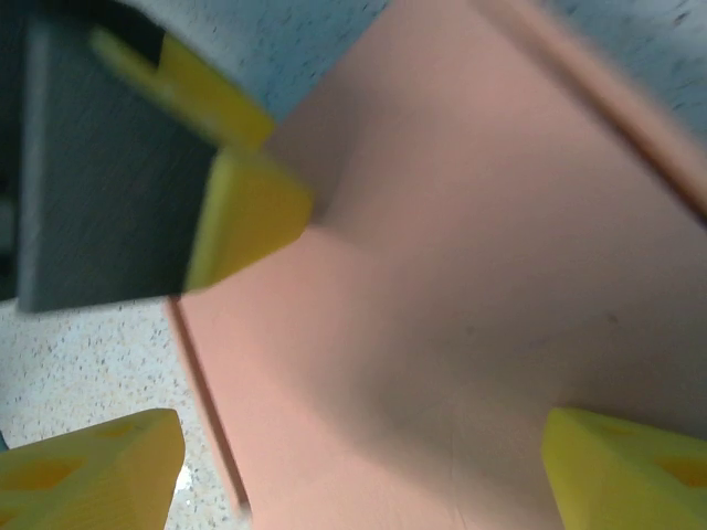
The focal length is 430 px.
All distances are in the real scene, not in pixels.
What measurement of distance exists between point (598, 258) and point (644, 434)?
1.38 inches

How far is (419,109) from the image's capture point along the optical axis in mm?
117

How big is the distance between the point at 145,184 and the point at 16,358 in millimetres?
331

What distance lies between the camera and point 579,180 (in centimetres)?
9.4

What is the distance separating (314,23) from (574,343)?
180 mm

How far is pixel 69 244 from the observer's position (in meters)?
0.086

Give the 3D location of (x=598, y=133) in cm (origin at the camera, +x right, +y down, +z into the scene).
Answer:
(5.3, -3.0, 9.3)

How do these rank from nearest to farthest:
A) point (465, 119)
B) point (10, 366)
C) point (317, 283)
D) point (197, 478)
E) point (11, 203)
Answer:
point (11, 203) → point (465, 119) → point (317, 283) → point (197, 478) → point (10, 366)

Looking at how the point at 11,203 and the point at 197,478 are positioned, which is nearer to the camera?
the point at 11,203

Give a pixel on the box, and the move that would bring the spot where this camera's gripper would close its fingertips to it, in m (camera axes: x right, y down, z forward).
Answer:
(464, 276), offset (0.025, -0.033, 0.013)

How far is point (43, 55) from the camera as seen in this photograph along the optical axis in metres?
0.071

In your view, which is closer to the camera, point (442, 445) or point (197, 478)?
point (442, 445)

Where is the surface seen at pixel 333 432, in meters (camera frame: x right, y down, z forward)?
(-0.006, 0.047, 0.125)

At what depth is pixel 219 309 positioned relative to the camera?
154 millimetres

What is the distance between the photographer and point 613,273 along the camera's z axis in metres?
0.089

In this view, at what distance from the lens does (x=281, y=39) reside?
20.9cm

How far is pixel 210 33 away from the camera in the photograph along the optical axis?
239 mm

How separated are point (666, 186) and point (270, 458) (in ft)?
0.424
